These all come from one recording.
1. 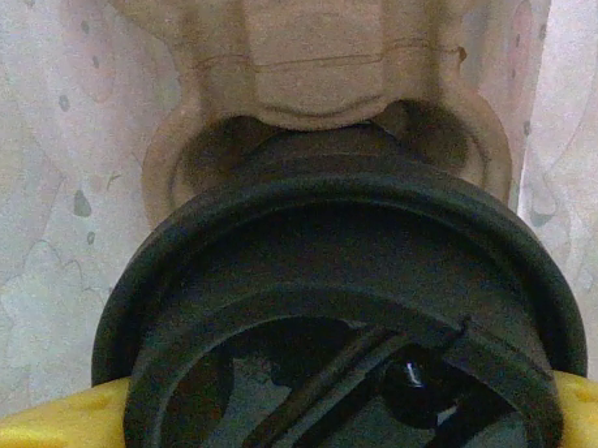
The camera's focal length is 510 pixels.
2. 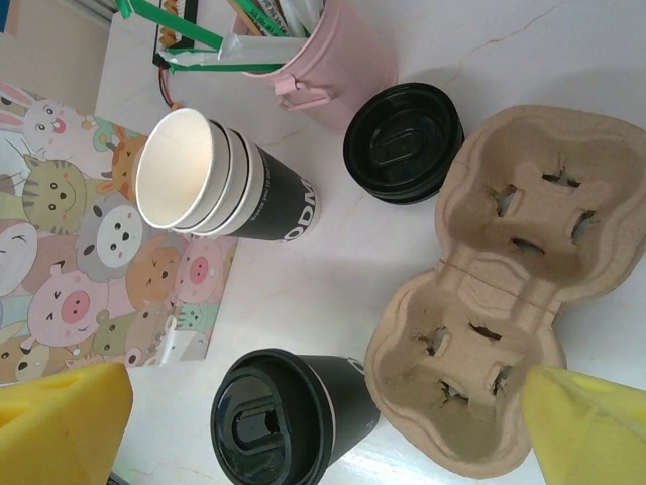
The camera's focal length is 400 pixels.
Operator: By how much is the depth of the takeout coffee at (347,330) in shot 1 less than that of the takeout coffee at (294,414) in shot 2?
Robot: 5.6 inches
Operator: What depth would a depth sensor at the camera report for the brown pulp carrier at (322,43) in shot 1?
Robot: 4.8 inches
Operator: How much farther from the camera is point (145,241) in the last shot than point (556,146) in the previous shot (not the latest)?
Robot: 8.5 inches
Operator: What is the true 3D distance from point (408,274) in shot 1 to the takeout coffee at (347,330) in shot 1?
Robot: 0.5 inches
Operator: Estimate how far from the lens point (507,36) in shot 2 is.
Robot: 12.0 inches
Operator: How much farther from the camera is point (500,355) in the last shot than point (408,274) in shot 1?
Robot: 7.3 inches
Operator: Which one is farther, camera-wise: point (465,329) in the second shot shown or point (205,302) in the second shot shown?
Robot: Point (205,302) in the second shot shown
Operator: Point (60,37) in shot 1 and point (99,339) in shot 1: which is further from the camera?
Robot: Point (60,37) in shot 1
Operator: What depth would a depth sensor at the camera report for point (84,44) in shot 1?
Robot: 5.0 inches
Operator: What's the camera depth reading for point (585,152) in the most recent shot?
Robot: 8.6 inches
